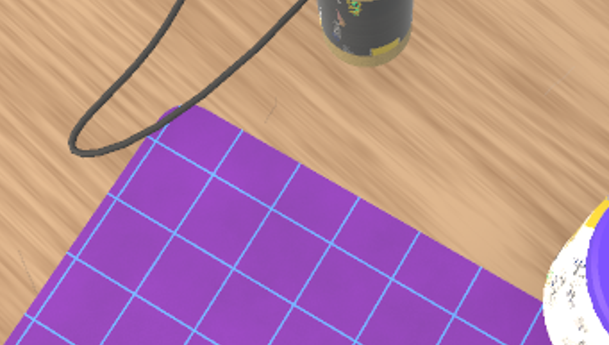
Estimate the distance from the camera to the spot at pixel (208, 13).
51.6 cm.

Estimate the real-world distance between the spot at pixel (86, 317) and the spot at pixel (286, 92).
14.2 cm.

i need the depth for the spot at pixel (379, 15)
44.3 cm.

how far is the spot at pixel (208, 13) from the spot at pixel (379, 15) in real life
11.0 cm.

Less than 35 cm between the lens and the spot at pixel (134, 286)?
No.

Please estimate how far the spot at pixel (563, 213) lies from the spot at pixel (386, 36).
11.9 cm.

What's the range from the camera to the spot at pixel (386, 36)?
46.9 cm.

